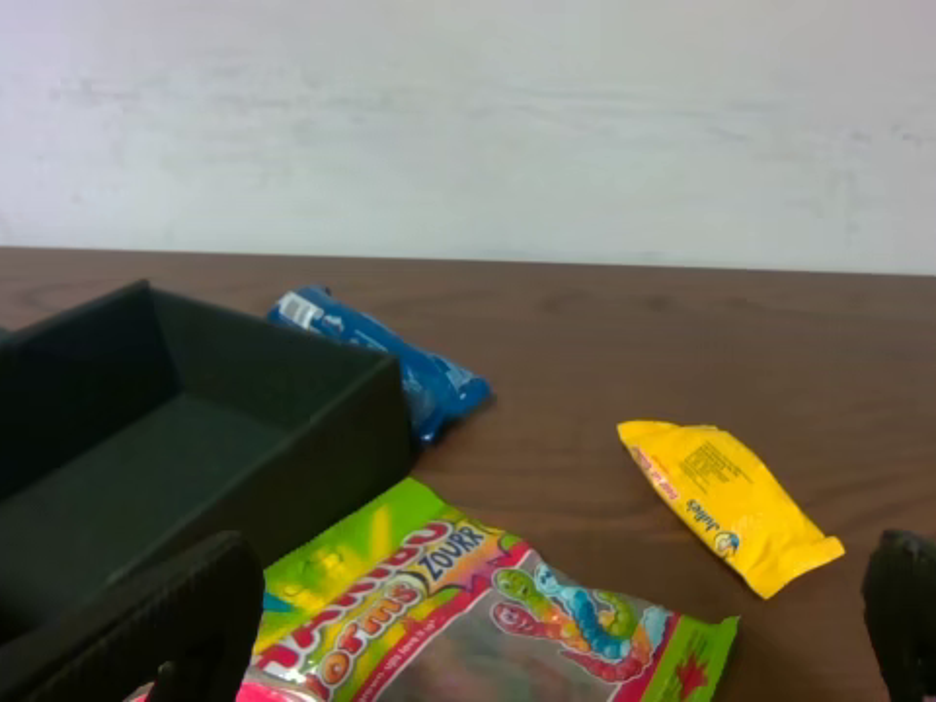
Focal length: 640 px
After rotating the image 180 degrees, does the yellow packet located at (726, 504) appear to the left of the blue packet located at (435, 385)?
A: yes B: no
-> A: yes
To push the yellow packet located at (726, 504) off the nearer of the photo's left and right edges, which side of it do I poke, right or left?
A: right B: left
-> B: left
